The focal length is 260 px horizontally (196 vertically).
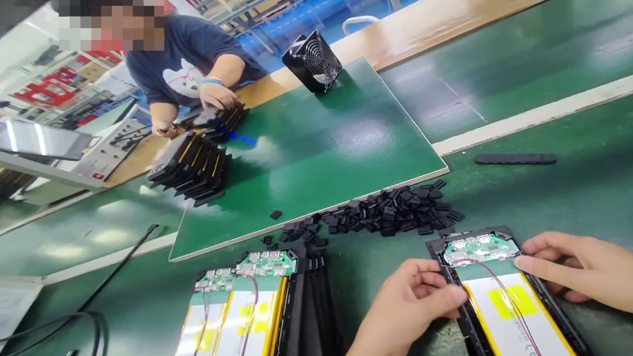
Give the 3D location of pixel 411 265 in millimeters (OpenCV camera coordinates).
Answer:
(114, 139, 308)

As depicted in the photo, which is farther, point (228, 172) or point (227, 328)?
point (228, 172)

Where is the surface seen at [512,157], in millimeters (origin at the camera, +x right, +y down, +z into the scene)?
(295, -40, 350)

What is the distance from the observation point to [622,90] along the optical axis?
1.012 feet

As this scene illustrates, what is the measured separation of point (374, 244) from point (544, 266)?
0.724ft

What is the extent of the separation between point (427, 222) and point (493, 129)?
0.776 ft

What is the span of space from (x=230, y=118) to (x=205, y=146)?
0.202 metres

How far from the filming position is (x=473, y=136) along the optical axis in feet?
1.316

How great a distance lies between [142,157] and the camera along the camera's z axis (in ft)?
4.638

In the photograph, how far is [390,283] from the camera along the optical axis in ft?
0.943

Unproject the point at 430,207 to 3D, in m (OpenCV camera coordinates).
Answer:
(0.171, 0.059, 0.372)

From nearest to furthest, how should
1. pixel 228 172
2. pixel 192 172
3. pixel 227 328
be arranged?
pixel 227 328
pixel 192 172
pixel 228 172

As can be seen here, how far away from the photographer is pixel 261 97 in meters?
1.030

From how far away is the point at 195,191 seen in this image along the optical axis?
0.672 m

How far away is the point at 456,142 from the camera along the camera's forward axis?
0.412m

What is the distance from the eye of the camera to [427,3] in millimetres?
1766

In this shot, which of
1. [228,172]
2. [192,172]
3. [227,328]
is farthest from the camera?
[228,172]

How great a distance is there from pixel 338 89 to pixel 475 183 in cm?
55.9

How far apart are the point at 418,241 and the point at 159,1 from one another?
4.461 ft

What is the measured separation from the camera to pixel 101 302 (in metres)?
0.710

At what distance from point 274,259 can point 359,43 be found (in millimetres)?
3608
